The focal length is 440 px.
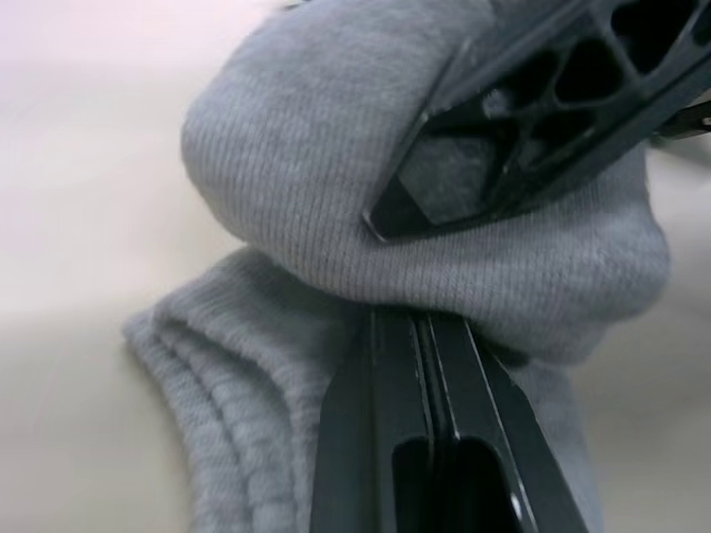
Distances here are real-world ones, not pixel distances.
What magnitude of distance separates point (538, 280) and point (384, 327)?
27 millimetres

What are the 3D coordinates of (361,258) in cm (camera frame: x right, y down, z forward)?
(0.1, -0.1, 7.5)

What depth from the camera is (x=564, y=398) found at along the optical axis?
9.7cm

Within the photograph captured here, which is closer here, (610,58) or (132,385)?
(610,58)

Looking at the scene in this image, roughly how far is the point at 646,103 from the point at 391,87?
0.126 feet

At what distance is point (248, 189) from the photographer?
7.1 cm

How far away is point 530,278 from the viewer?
0.074 m

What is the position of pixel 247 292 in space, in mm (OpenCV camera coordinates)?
(-22, 5, 90)

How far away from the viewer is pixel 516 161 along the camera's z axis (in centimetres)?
6.7

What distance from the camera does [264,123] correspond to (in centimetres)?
7.1

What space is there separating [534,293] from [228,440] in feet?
0.194

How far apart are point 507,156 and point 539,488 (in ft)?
0.153

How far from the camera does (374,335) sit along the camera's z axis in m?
0.071

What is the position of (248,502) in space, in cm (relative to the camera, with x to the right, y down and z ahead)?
(-1.8, 3.9, 7.1)

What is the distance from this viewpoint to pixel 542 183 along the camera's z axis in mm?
68

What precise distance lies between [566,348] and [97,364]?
0.316ft

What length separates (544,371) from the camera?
0.317 ft

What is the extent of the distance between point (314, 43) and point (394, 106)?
0.018 meters

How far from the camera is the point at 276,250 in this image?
0.248 ft
